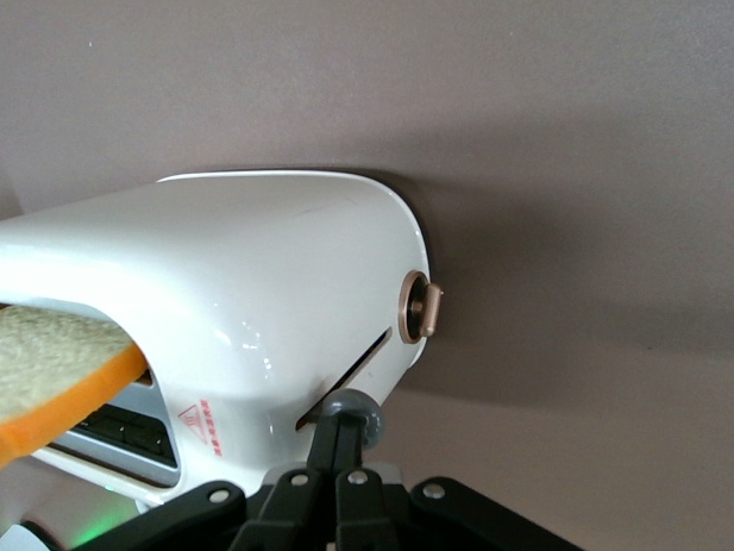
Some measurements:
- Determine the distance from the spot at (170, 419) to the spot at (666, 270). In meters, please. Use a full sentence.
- The 3D distance between the spot at (170, 419) and the spot at (666, 270) comes to 0.241 m.
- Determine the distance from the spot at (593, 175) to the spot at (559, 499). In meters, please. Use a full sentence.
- The 3D distance between the spot at (593, 175) and the spot at (559, 499) comes to 0.216 m.
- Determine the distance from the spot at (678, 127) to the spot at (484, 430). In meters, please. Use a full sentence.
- The 3D distance between the spot at (678, 127) and the spot at (484, 430) comes to 0.213 m.
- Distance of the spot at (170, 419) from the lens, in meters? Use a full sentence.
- From the viewpoint of this photo, the spot at (170, 419) is 0.168 m away.
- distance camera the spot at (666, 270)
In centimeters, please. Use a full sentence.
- The z-distance from the camera to the spot at (666, 270) is 23.1 cm.
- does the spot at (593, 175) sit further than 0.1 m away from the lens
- yes
